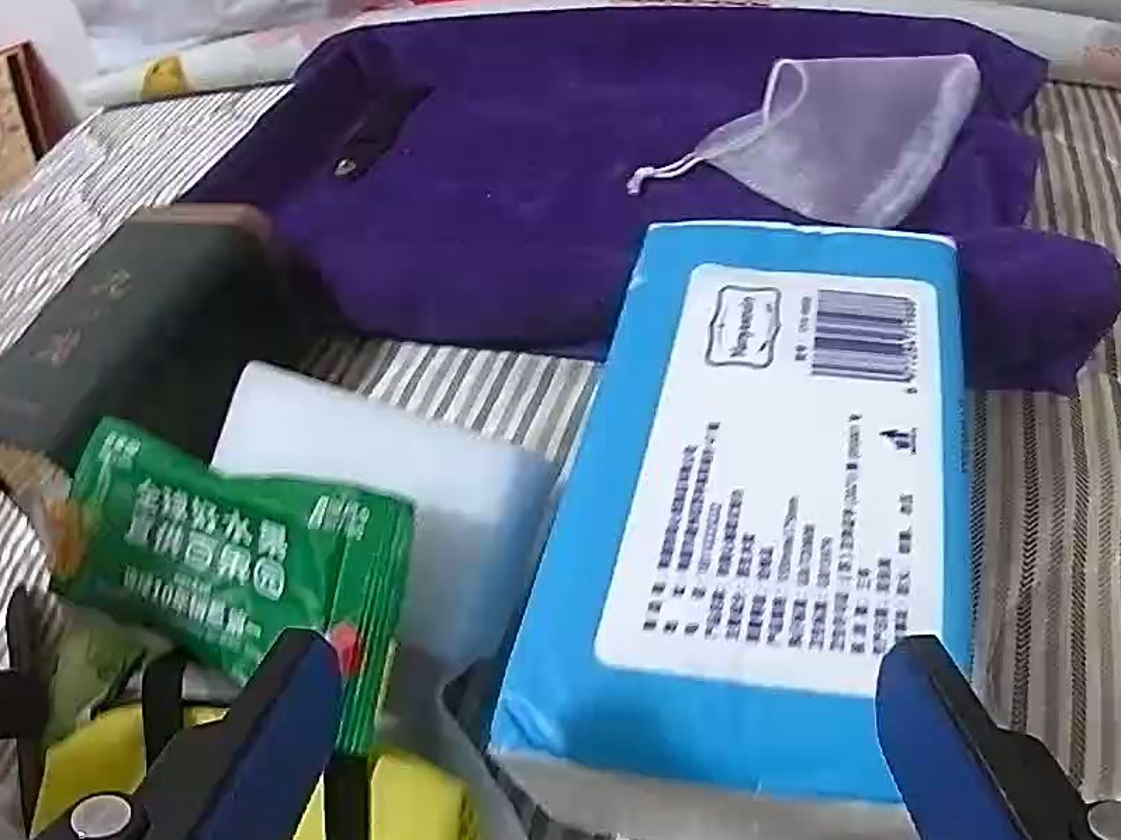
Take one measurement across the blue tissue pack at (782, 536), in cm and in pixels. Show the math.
True size ≈ 8.7 cm
Edge pixels: (555, 501), (972, 566)
Size in pixels = √((972 − 555)² + (566 − 501)²) = 422 px
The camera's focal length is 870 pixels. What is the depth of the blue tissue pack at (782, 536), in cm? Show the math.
Distance = focal length × true size / size in pixels = 870 × 8.7 / 422 = 17.9 cm
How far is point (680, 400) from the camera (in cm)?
19.6
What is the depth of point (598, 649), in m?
0.16
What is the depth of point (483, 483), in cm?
18.7
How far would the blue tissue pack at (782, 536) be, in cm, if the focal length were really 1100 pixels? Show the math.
Distance = focal length × true size / size in pixels = 1100 × 8.7 / 422 = 22.7 cm
